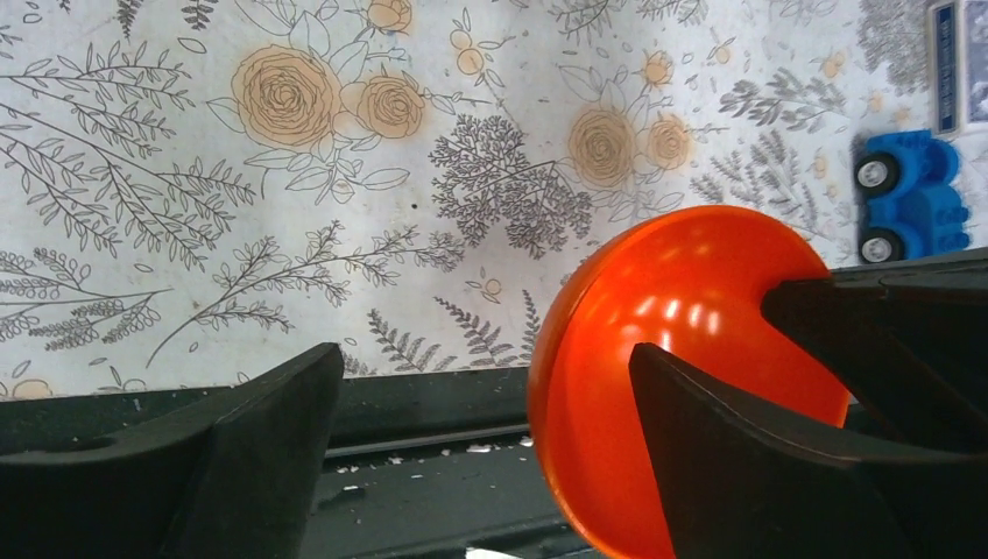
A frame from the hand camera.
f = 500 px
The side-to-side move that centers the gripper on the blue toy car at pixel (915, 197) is 10.1in to the right.
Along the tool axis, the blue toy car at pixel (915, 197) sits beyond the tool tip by 6.0in.
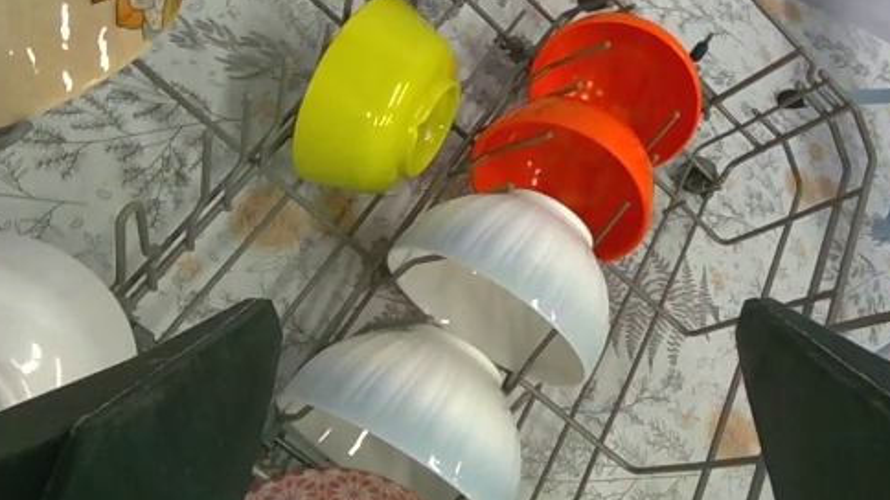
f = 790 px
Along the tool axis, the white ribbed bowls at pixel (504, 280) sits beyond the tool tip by 4.5in.
